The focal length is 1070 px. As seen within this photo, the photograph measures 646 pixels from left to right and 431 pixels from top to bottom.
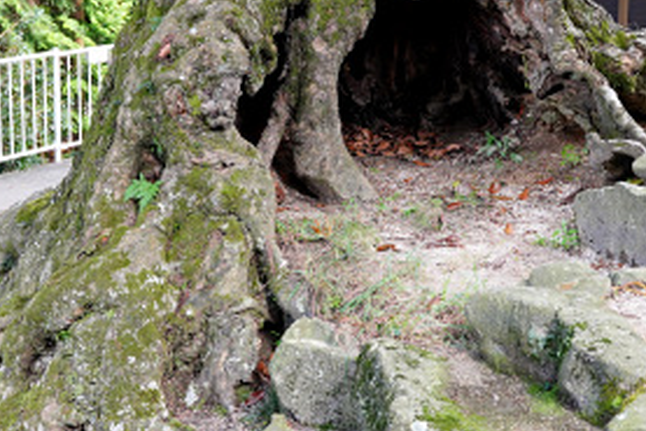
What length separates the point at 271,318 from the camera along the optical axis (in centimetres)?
470

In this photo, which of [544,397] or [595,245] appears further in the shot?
[595,245]

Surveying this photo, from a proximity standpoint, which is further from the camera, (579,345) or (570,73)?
(570,73)

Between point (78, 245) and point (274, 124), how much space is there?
122 centimetres

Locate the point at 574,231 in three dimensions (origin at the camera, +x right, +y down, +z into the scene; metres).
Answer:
(1.18, 0.07, 5.09)

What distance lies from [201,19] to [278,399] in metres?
1.97

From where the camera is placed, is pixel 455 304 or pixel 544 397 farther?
pixel 455 304

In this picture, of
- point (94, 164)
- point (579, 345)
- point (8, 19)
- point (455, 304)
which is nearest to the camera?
point (579, 345)

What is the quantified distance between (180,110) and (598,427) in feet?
8.00

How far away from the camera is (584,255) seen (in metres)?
4.93

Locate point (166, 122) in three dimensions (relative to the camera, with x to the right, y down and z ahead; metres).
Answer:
(-0.74, -0.44, 5.07)

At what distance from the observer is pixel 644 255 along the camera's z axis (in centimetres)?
468

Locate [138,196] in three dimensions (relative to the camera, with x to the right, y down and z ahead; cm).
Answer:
(-86, -9, 501)

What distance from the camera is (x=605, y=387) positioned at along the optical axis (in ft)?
11.7

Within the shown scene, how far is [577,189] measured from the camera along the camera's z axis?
571 cm

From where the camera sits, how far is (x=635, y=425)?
323cm

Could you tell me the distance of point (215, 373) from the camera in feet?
14.8

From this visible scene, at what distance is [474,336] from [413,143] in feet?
8.81

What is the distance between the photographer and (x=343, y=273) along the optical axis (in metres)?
4.85

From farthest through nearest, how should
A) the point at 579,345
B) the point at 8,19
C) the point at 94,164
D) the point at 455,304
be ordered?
the point at 8,19 > the point at 94,164 > the point at 455,304 > the point at 579,345

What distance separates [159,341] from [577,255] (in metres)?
1.93

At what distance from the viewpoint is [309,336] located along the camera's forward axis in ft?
14.1

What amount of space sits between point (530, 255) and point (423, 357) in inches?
50.9
